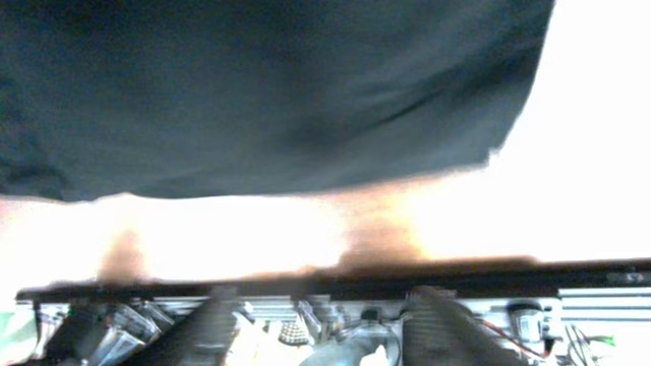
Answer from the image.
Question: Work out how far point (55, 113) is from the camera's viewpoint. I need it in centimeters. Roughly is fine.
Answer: 23 cm

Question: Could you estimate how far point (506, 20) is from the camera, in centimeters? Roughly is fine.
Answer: 16 cm

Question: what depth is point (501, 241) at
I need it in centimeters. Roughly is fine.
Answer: 27 cm

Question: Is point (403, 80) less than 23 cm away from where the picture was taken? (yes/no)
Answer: Yes

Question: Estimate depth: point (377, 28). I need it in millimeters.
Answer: 163 mm

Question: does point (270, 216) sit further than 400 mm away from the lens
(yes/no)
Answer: No

